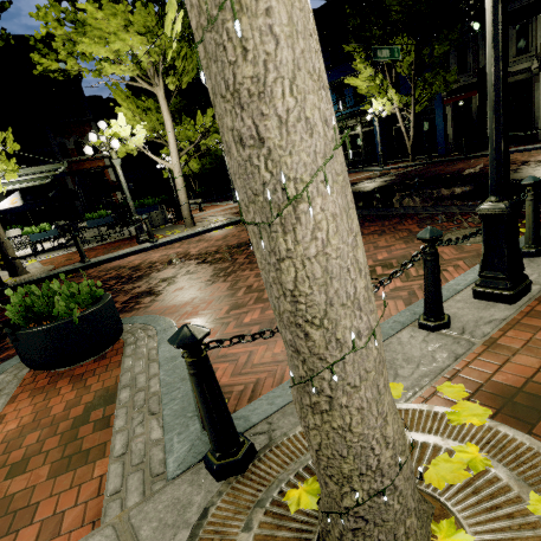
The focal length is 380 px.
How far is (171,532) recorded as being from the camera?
5.86ft

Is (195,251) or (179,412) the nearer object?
(179,412)

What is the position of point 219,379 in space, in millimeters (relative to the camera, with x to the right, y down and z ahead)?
(-445, 992, 3392)

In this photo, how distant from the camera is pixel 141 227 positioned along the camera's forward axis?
42.1ft

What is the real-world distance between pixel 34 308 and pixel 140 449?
220 centimetres

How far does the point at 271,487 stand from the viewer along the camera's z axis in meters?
1.87

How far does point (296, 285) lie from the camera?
103cm

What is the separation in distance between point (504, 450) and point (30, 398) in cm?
394

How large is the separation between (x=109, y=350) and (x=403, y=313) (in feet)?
10.6

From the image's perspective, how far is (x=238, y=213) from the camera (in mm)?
15639

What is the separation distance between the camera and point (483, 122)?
2226cm

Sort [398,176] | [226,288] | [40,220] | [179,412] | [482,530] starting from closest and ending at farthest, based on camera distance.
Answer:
[482,530], [179,412], [226,288], [398,176], [40,220]

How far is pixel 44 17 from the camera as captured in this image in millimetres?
10392

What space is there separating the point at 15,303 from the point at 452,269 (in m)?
4.90

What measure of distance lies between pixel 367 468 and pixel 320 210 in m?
0.83

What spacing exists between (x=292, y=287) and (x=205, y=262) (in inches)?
301

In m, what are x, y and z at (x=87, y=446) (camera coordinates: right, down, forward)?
(-1.27, 1.25, 2.69)

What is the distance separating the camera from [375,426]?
44.3 inches

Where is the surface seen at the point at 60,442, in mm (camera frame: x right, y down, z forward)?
(-1524, 1274, 2841)

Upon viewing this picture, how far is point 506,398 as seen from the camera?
209 centimetres

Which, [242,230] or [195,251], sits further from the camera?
[242,230]

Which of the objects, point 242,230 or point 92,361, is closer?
point 92,361

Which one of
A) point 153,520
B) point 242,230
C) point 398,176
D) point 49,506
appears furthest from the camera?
point 398,176
